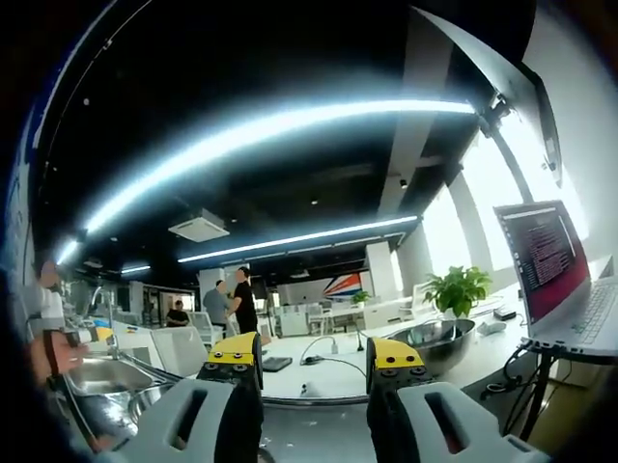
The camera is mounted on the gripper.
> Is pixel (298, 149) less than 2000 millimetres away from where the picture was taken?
No
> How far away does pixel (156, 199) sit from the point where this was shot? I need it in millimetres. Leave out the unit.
2628
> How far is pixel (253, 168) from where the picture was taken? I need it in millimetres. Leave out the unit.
2755
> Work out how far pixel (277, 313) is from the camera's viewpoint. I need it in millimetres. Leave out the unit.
5749
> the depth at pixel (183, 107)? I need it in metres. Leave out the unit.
1.594
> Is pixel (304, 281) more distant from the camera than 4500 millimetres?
Yes
